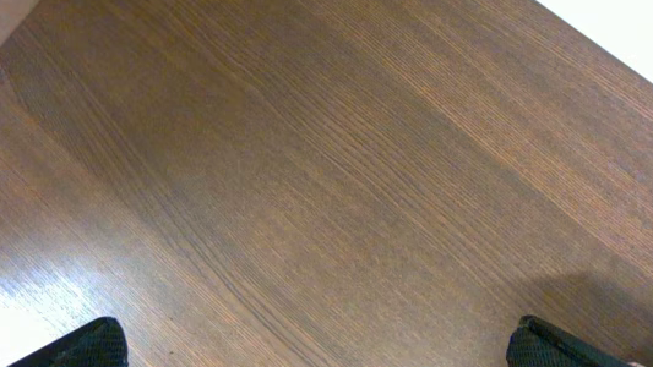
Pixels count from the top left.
- Check: pixel (501, 9) nearer than 30 inches to camera? Answer in JSON.
- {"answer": true}
- Estimate how far from the lens pixel (32, 131) is. [inches] No need to be exact. Answer in JSON.
- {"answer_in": 17}
- Are the camera and pixel (652, 258) separated by more than 20 inches? Answer in JSON.
- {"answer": false}
- Depth estimate for pixel (594, 67), please. [inches] No need to be exact. Answer in JSON.
- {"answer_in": 15}
- What's the length of the vector from pixel (501, 9) to pixel (368, 326)? [inches] No need to be exact. Answer in JSON.
- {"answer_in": 13}
- Give the depth of pixel (145, 323) relative to the camera. [inches] No need to be exact. Answer in JSON.
- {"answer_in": 15}
- What's the distance to pixel (226, 198) from the camera position? [inches] No need to be exact. Answer in JSON.
- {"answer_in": 16}
- Need depth of pixel (368, 326) from the camera. [inches] No need to be exact. Answer in JSON.
- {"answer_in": 15}
